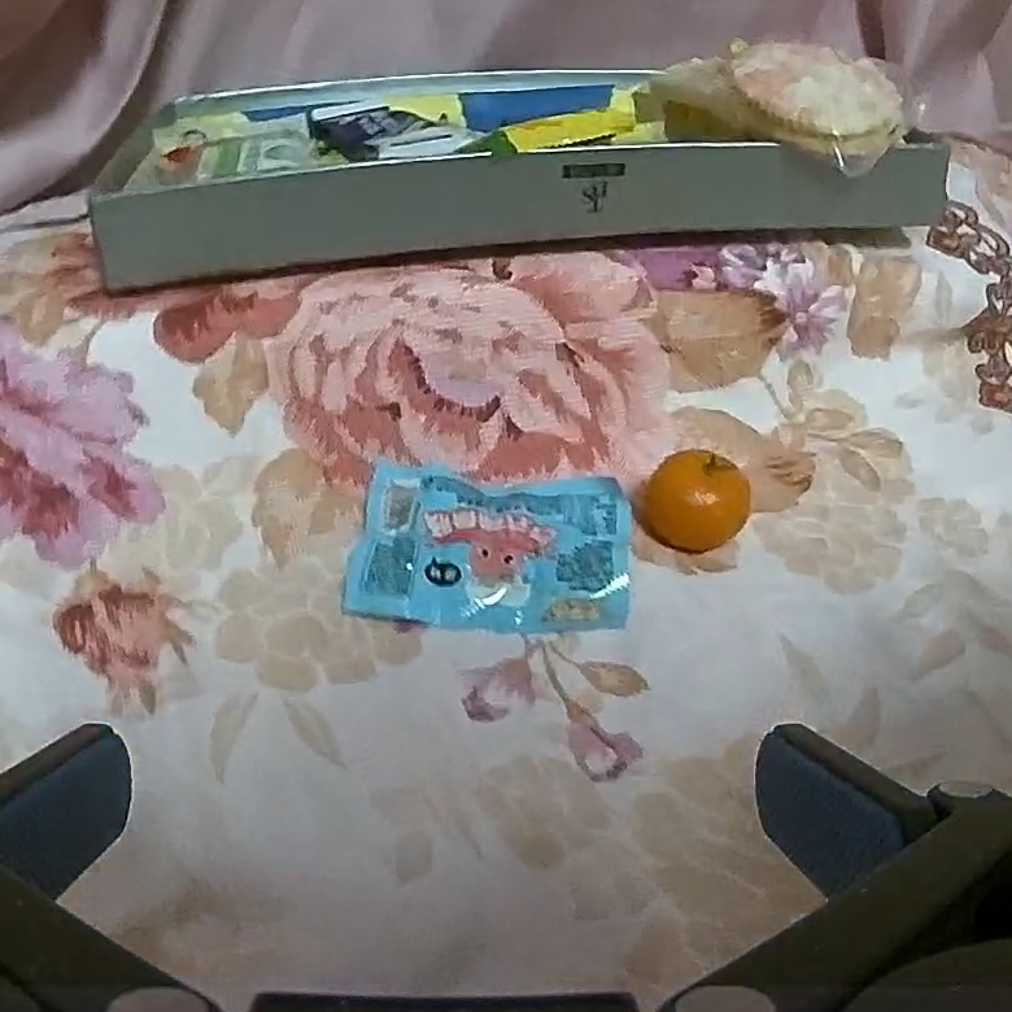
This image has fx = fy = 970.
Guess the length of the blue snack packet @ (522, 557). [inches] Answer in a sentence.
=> A ruler laid along the blue snack packet @ (522, 557) would read about 3.5 inches.
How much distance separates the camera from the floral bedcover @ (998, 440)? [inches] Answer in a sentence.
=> The floral bedcover @ (998, 440) sits 14.6 inches from the camera.
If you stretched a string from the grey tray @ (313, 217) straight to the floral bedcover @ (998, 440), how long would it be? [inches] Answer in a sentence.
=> The floral bedcover @ (998, 440) lies at a distance from the grey tray @ (313, 217) of about 11.7 inches.
